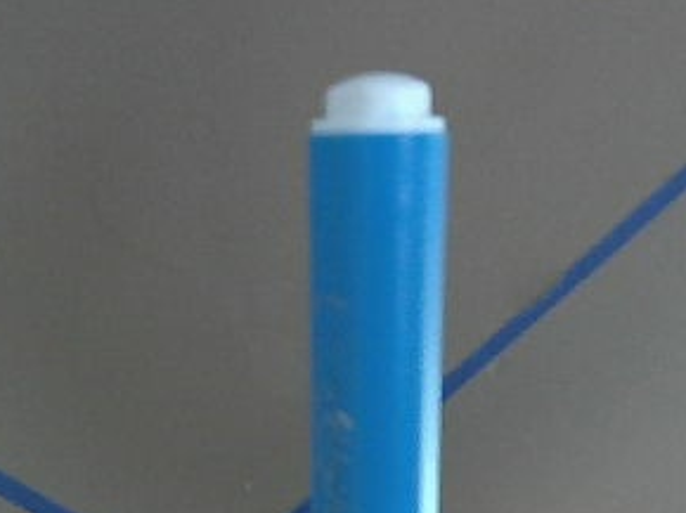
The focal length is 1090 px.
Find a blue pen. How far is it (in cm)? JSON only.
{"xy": [379, 135], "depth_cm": 11.3}
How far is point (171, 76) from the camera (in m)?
0.370
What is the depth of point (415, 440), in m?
0.123
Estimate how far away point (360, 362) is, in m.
0.120
